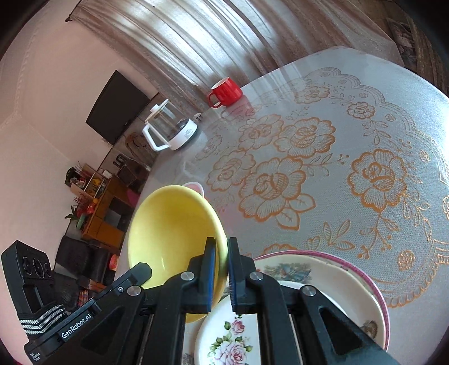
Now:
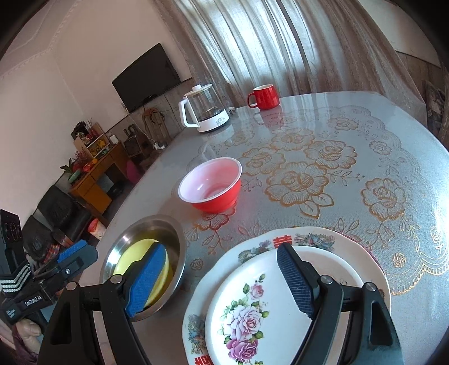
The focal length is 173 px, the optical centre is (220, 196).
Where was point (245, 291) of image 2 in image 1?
[227, 328]
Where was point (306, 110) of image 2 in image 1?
[270, 92]
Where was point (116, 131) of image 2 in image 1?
[106, 166]
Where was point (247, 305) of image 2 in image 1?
[232, 341]
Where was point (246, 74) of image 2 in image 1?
[209, 71]
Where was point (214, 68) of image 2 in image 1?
[176, 75]
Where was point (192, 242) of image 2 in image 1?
hidden
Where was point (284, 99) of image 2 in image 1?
[246, 87]
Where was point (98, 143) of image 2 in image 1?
[93, 182]
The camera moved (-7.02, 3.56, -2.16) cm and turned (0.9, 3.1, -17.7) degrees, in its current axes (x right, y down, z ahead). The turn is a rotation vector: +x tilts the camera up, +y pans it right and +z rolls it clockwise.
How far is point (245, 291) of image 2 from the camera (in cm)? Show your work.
Same point in image 1: (227, 328)
Lens distortion: too large to triangulate
Depth ≈ 16.3 cm
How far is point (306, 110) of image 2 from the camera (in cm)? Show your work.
Same point in image 1: (270, 92)
Lens distortion: too large to triangulate
Depth ≈ 46.5 cm
